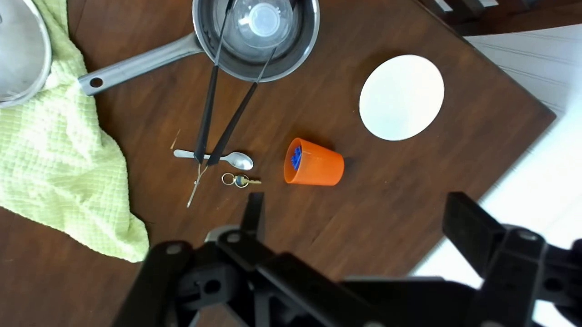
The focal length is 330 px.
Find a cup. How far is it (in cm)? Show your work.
Pixel: (321, 163)
Opposite edges: (284, 160), (344, 164)
Size in pixels = sqrt((344 - 284)**2 + (164 - 160)**2) = 60 px
Actual size ~ 10.3 cm
Distance from the camera = focal length * actual size / size in pixels = 330 * 10.3 / 60 = 56.7 cm
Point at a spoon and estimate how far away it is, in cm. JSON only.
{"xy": [238, 160], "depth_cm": 56.8}
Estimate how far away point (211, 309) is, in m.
0.742
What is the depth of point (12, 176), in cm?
50.9
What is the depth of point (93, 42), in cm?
47.4
